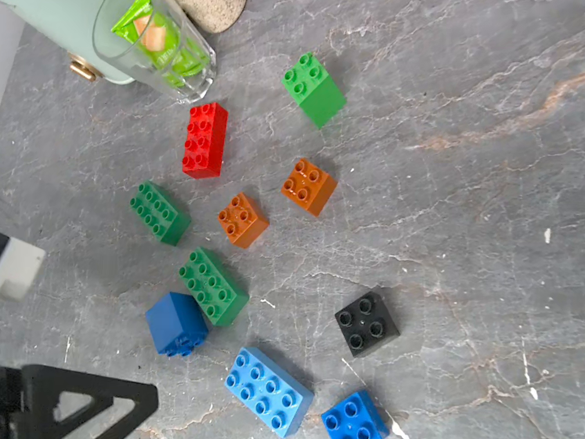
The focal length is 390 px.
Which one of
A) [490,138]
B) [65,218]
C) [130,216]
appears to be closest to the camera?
[490,138]

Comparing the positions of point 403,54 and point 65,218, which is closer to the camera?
point 403,54

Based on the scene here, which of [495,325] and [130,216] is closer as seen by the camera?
[495,325]

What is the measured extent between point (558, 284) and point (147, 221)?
344mm

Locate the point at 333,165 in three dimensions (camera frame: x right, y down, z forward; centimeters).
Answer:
(3.5, -4.1, 32.7)

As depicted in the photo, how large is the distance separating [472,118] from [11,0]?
41.1 cm

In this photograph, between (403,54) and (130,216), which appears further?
(130,216)

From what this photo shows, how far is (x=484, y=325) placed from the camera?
9.45 inches

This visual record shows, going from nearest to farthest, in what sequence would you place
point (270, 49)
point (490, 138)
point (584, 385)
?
point (584, 385), point (490, 138), point (270, 49)

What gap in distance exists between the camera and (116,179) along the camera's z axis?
46.4 centimetres

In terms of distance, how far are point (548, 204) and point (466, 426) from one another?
0.460 ft

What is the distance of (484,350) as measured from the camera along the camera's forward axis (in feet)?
0.775

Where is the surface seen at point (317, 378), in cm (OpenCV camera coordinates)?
(1.9, 11.2, 28.5)

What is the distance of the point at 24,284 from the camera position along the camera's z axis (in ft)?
0.791

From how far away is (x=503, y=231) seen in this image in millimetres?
250

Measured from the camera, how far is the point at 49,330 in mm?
454

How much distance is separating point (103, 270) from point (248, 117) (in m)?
0.223

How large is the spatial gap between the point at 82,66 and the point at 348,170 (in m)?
0.335

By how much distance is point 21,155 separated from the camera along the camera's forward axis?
587 mm

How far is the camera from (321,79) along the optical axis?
0.307 m

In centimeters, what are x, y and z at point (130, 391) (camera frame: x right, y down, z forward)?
(-9.9, 9.9, 23.8)

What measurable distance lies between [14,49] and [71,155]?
0.345 m

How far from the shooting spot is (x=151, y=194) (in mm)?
398
